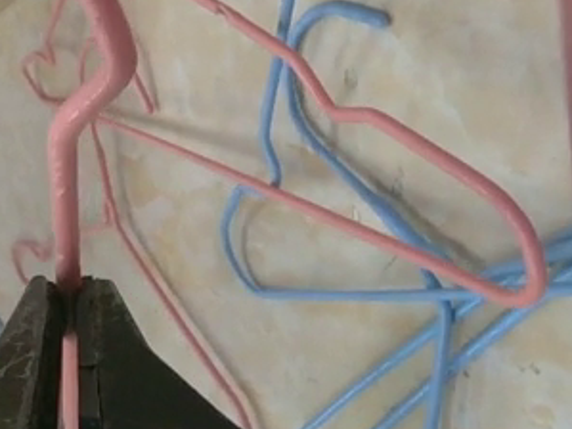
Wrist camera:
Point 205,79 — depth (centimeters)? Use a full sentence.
From where the picture was taken, point 205,79 is about 35.9cm away.
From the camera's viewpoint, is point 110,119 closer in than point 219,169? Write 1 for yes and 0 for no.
0
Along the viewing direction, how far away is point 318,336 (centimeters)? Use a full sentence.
Along the camera's viewing axis, point 318,336 is 33.6cm out.
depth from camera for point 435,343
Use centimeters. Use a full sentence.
In camera coordinates, point 435,343 has a depth of 28.1cm.
